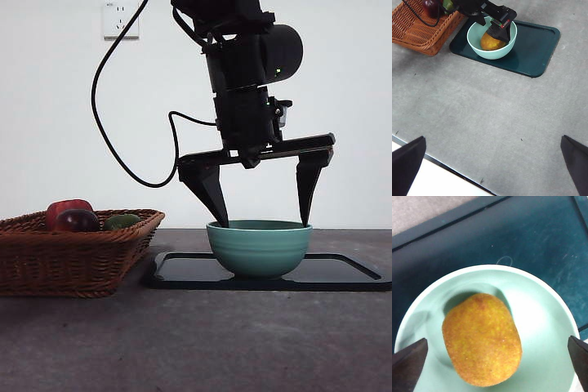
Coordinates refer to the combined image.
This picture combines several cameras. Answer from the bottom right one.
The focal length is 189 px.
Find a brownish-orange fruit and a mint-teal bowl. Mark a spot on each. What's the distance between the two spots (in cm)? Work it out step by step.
Brownish-orange fruit: at (481, 339), depth ~ 13.6 cm
Mint-teal bowl: at (541, 317), depth ~ 16.6 cm
Gap across the image ~ 5.1 cm
Depth gap = 16.6 - 13.6 = 3.0 cm
Distance = sqrt(gap across the image**2 + depth gap**2) = sqrt(5.1**2 + 3.0**2) = 5.9 cm
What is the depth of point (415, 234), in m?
0.172
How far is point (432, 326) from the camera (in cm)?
16.4
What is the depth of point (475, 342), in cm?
13.5
